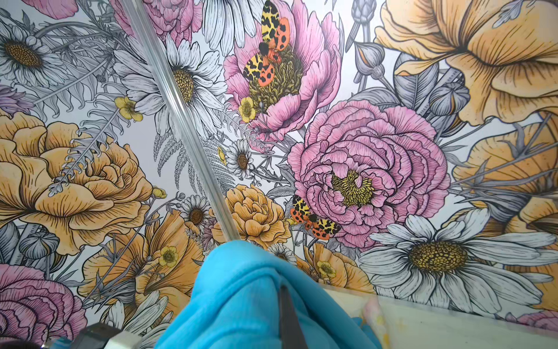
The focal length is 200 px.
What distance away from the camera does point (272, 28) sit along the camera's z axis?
16.92 inches

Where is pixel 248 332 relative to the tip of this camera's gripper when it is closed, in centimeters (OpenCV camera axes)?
(-0.8, -0.2, -2.5)

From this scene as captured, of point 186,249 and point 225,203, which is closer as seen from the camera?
point 186,249

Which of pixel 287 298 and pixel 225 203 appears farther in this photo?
pixel 225 203

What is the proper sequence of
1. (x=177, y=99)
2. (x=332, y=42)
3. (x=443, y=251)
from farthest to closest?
1. (x=177, y=99)
2. (x=443, y=251)
3. (x=332, y=42)

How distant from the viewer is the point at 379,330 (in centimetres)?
42.1

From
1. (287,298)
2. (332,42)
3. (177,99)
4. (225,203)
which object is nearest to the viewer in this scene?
(287,298)

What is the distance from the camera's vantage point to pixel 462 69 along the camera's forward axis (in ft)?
1.014

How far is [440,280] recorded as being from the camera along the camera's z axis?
452mm

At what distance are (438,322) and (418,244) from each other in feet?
0.538

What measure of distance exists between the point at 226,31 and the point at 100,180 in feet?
1.529

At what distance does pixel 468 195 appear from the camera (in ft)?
1.196

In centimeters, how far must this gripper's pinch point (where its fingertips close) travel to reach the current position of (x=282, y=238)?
59.8

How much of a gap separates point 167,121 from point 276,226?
1.586 feet

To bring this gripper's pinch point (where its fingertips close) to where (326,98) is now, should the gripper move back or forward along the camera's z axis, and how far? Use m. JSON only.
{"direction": "forward", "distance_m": 0.334}

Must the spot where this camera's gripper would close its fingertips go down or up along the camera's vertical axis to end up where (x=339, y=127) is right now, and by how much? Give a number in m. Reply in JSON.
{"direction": "up", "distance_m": 0.170}

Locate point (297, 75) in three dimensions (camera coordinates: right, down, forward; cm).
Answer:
(5.5, -23.2, 44.1)

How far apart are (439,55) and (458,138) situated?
0.134 metres

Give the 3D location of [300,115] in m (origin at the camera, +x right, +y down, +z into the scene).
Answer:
(0.064, -0.159, 0.475)

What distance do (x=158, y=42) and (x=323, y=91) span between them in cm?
54.0

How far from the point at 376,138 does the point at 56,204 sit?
2.295ft

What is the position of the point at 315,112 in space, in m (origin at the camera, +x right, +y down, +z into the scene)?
(0.098, -0.157, 0.454)

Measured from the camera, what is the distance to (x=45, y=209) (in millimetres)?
409

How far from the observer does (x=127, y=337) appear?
168 millimetres

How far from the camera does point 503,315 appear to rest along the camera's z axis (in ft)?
1.350

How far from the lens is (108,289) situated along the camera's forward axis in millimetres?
479
